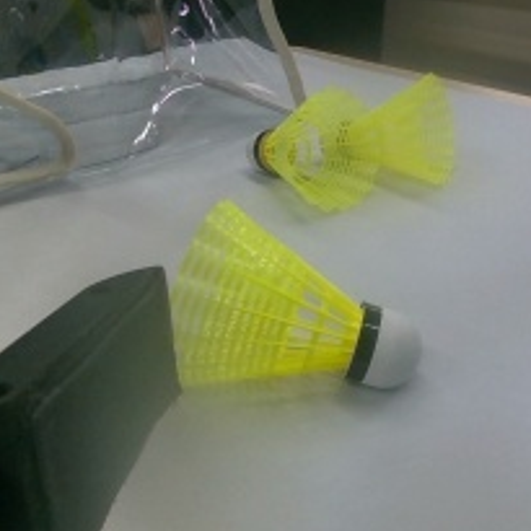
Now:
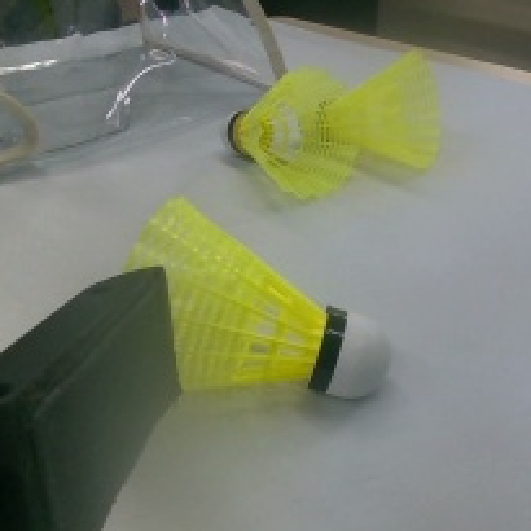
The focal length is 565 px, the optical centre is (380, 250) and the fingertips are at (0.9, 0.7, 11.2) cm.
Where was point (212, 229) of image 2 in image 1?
[257, 229]
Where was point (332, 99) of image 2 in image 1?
[353, 119]
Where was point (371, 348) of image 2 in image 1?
[405, 340]
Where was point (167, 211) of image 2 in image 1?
[218, 211]
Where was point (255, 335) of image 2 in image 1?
[298, 325]
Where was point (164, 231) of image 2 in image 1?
[218, 228]
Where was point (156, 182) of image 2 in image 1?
[186, 196]
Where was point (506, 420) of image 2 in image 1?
[528, 410]
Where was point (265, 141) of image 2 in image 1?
[290, 157]
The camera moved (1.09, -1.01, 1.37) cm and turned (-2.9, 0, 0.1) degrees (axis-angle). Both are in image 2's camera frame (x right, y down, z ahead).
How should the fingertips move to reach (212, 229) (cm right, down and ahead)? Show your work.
In image 1: (257, 229)
Lens distortion: small
With the camera's turn undone = (257, 229) rotated by (2.9, 0, -0.1) degrees = (257, 201)
Disparity in x = 257 - 212 = 45 px
Pixels from centre = 257 - 380 = -123 px
Depth = (focal length × move right - pixels from centre × move ahead) / disparity = (565 × 1.09 - (-123) × 1.37) / 45 = (615.85 - (-168.51)) / 45 = 784.36 / 45 = 17.4 cm
Right of the camera = (x - centre x) × depth / focal length = (212 - 380) × 17.4 / 565 = -5.2 cm
Down from the camera = (y - centre y) × depth / focal length = (229 - 250) × 17.4 / 565 = -0.6 cm
From the fingertips = (right, down, depth) - fingertips = (-5.2, -0.6, 17.4) - (0.9, 0.7, 11.2) = (-6.1, -1.3, 6.2) cm
Is that point where the fingertips would close? no
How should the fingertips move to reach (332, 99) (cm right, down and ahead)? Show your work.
In image 1: (353, 119)
Lens distortion: small
With the camera's turn undone = (353, 119) rotated by (2.9, 0, -0.1) degrees = (352, 89)
Disparity in x = 352 - 332 = 20 px
Pixels from centre = 352 - 380 = -28 px
Depth = (focal length × move right - pixels from centre × move ahead) / disparity = (565 × 1.09 - (-28) × 1.37) / 20 = (615.85 - (-38.36)) / 20 = 654.21 / 20 = 32.7 cm
Right of the camera = (x - centre x) × depth / focal length = (332 - 380) × 32.7 / 565 = -2.8 cm
Down from the camera = (y - centre y) × depth / focal length = (99 - 250) × 32.7 / 565 = -8.7 cm
From the fingertips = (right, down, depth) - fingertips = (-2.8, -8.7, 32.7) - (0.9, 0.7, 11.2) = (-3.7, -9.4, 21.5) cm
Is that point where the fingertips would close? no
